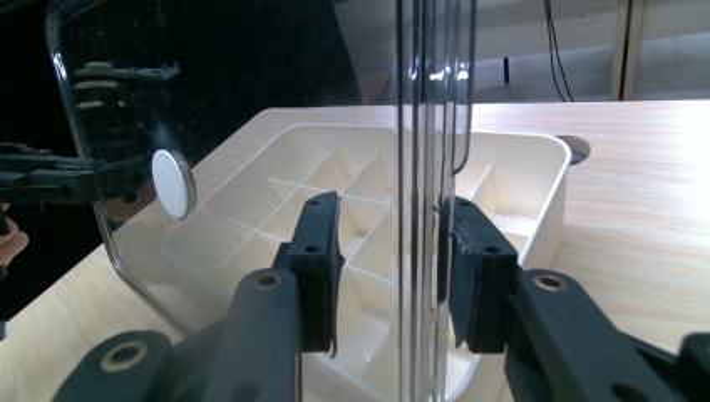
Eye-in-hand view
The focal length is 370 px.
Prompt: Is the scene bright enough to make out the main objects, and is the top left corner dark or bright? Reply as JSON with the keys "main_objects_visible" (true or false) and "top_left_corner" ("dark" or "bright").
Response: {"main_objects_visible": true, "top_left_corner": "dark"}

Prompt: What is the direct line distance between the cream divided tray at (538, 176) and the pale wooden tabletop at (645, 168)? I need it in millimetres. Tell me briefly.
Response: It comes to 102 millimetres.

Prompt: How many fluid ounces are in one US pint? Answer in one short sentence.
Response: One US pint is 16 US fluid ounces.

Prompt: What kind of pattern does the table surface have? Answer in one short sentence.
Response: The table surface has a pale wood-grain pattern.

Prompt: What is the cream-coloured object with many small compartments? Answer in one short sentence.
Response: It is a divided storage tray.

